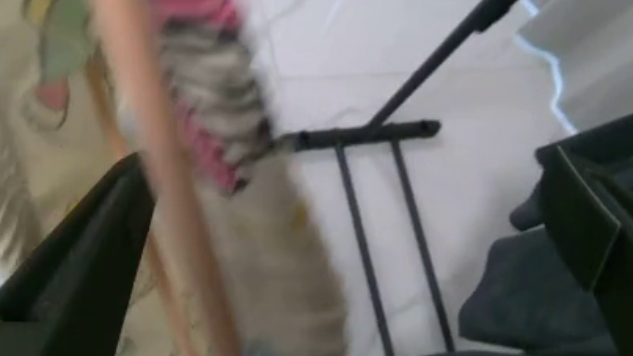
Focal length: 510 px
Query: Between the point at (605, 32) and the point at (439, 203), what's the distance (feet)?
Result: 2.1 feet.
Query: what is distance of the point at (360, 5) to the camera
[feet]
Result: 4.3 feet.
Query: depth of the point at (319, 116)
[feet]
Result: 3.8 feet.
